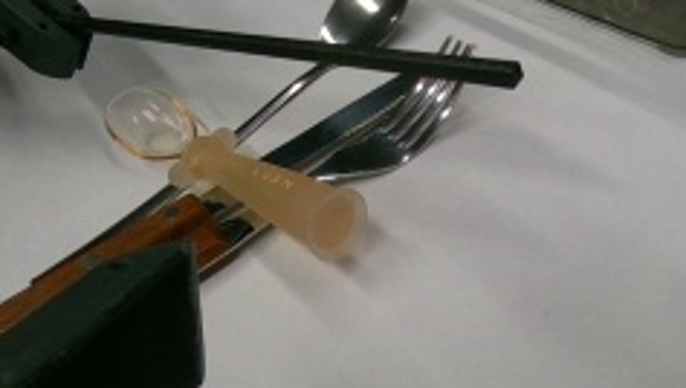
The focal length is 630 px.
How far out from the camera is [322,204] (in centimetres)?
17.3

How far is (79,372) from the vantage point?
66 millimetres

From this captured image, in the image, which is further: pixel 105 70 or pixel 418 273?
pixel 105 70

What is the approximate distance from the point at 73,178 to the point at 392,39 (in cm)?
13.7

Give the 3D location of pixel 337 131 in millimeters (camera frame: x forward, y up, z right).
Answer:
(224, 22, -1)

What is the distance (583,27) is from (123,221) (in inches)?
7.27

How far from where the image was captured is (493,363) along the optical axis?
150 mm

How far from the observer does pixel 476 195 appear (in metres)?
0.19

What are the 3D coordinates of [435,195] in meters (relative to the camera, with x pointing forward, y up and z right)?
(0.196, 0.000, 0.030)

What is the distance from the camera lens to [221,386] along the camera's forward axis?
0.551ft

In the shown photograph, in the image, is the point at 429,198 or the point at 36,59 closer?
the point at 429,198

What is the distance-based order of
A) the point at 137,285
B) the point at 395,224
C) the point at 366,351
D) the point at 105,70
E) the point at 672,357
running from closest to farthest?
the point at 137,285 → the point at 672,357 → the point at 366,351 → the point at 395,224 → the point at 105,70

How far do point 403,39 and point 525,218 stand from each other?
0.384ft

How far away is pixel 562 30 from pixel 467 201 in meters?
0.10

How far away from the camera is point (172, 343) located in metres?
0.08

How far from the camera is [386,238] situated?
18.9 centimetres

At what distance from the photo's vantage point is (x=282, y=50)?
0.710ft

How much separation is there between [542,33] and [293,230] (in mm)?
137

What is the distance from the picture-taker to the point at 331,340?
0.552 feet

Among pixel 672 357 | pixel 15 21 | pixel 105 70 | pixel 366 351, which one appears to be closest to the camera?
pixel 672 357

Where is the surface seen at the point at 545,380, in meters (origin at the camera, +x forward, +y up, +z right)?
(0.143, -0.044, 0.048)

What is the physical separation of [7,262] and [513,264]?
17.0 cm

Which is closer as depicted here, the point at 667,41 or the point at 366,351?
the point at 366,351
